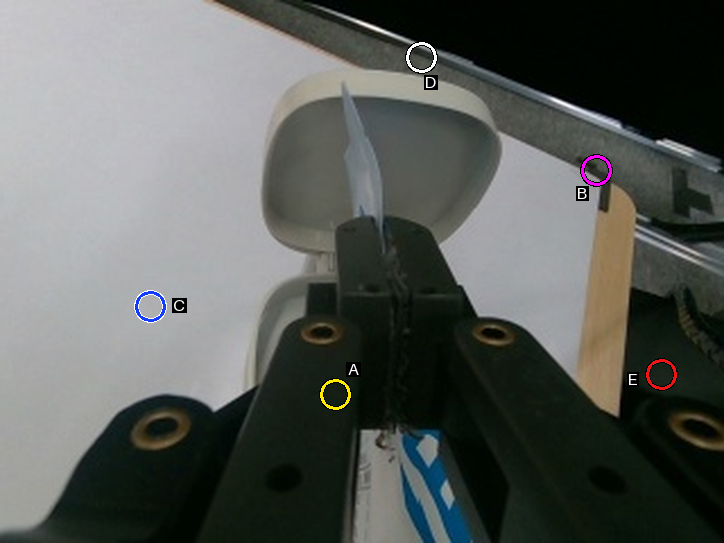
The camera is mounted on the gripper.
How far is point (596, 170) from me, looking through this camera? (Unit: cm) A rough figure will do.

42

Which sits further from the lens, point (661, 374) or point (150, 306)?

point (661, 374)

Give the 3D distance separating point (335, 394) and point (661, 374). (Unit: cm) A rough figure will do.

38

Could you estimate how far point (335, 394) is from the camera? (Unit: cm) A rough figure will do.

6

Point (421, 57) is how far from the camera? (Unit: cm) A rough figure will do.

138

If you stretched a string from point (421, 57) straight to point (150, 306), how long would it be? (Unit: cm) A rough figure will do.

130

